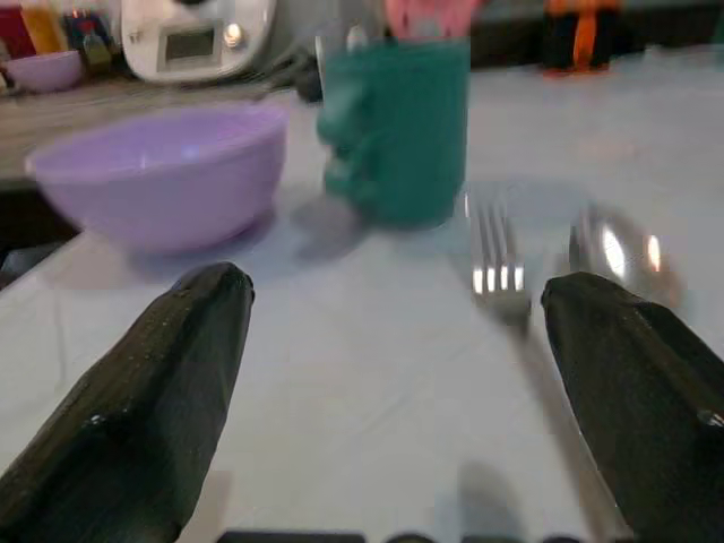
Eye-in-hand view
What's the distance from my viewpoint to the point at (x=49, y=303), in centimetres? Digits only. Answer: 24
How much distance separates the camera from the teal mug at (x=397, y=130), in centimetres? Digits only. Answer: 22
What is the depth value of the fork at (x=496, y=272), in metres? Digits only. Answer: 0.19
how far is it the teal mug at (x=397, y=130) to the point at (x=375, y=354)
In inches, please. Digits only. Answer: 4
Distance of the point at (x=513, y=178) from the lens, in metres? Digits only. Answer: 0.29
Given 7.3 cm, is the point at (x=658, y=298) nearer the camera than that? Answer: no
